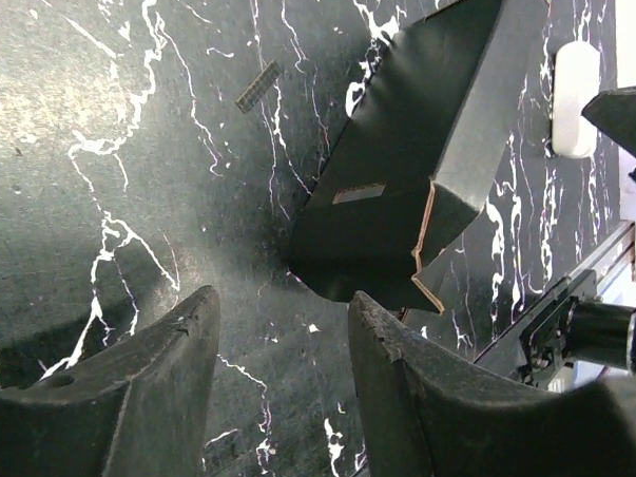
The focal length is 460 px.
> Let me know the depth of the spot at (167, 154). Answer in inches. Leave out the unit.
7
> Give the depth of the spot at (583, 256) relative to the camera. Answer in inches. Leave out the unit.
22
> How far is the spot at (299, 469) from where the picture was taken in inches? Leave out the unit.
9
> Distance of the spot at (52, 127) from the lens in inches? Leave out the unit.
6
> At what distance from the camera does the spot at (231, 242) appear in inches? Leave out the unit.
8
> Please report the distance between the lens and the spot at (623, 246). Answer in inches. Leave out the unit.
26
